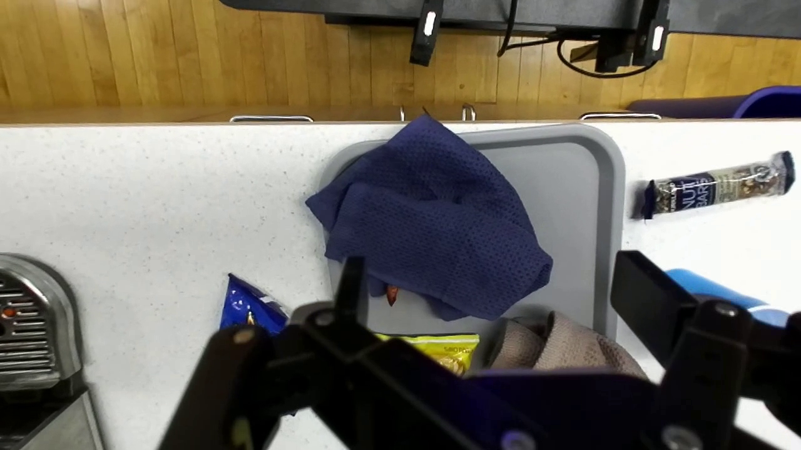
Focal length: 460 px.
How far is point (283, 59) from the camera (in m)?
1.260
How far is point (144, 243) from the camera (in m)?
0.484
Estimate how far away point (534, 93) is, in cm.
131.7
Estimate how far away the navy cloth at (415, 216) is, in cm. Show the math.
True size ≈ 19.5 cm
Endpoints: (370, 151), (487, 318)
Apparent size = √((487 − 370)² + (318 − 151)²) = 204 px
Distance = focal length × true size / apparent size = 460 × 19.5 / 204 = 44.0 cm
